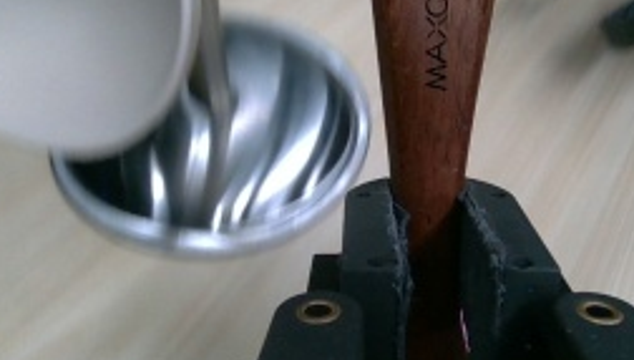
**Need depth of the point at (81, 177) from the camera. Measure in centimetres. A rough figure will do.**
25

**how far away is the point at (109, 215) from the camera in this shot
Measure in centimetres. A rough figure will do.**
24

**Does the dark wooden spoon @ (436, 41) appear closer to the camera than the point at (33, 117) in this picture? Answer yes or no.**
Yes.

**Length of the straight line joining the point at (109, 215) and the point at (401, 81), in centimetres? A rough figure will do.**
19

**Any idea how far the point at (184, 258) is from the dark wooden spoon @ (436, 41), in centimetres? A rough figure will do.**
17

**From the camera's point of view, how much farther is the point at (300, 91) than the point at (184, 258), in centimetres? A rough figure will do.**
5

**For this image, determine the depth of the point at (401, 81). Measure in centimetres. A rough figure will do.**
8

